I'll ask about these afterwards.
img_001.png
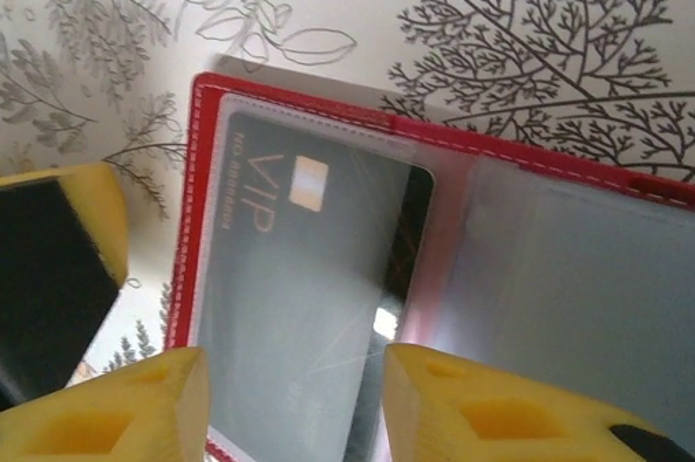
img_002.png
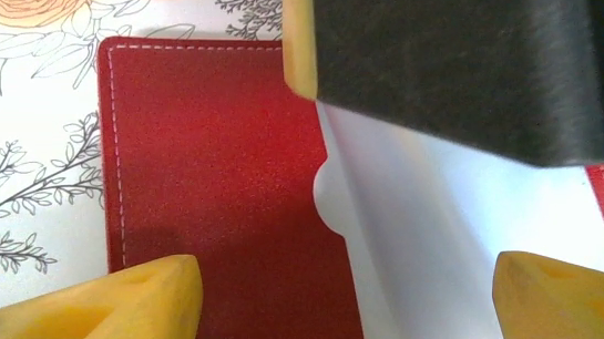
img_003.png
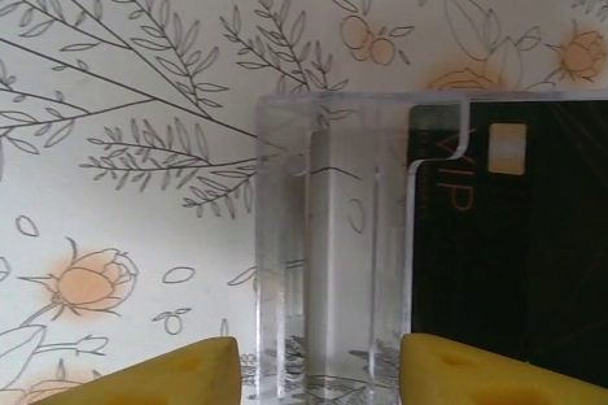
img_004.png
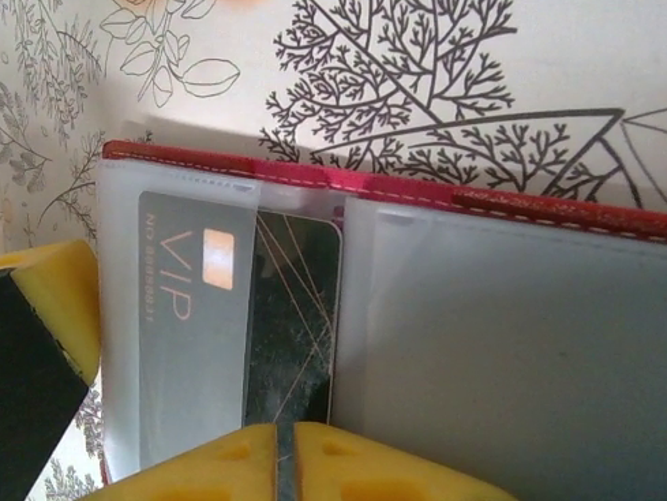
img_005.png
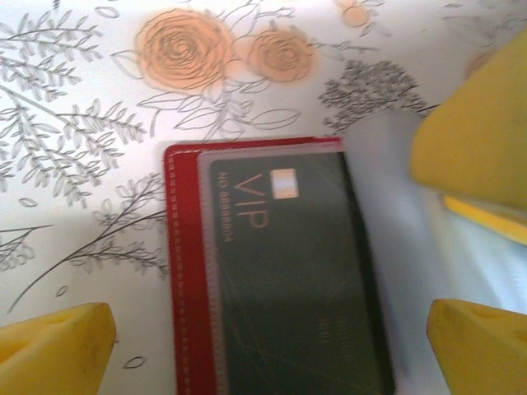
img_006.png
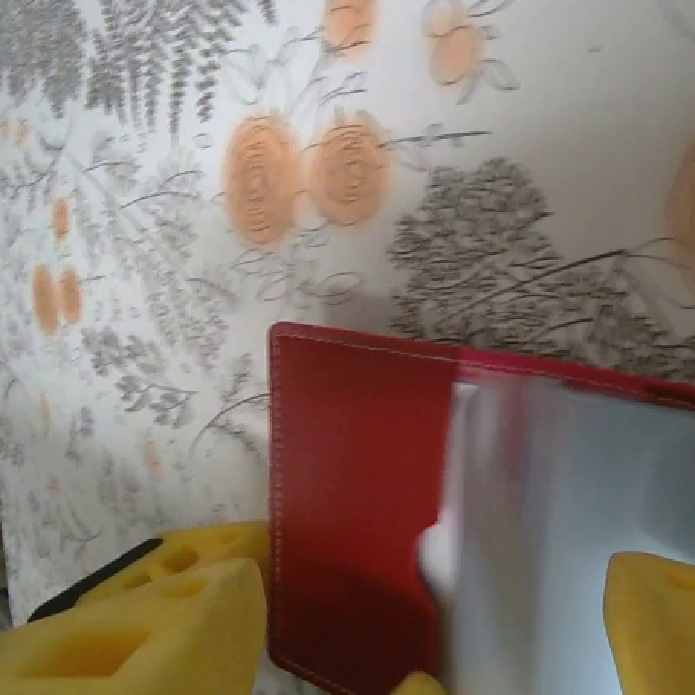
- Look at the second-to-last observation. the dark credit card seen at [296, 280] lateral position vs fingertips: Right by 0.8 cm
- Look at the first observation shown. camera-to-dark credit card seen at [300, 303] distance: 13.1 cm
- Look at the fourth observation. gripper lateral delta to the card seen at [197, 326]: Left by 1.8 cm
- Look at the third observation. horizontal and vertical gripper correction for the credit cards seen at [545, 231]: Right by 4.6 cm, then up by 1.6 cm
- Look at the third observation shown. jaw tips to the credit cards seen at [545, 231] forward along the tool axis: 1.8 cm
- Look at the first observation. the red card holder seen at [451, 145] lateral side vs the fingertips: Right
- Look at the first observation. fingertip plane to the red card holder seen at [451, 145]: 2.7 cm
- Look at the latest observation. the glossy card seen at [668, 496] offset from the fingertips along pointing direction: 1.4 cm
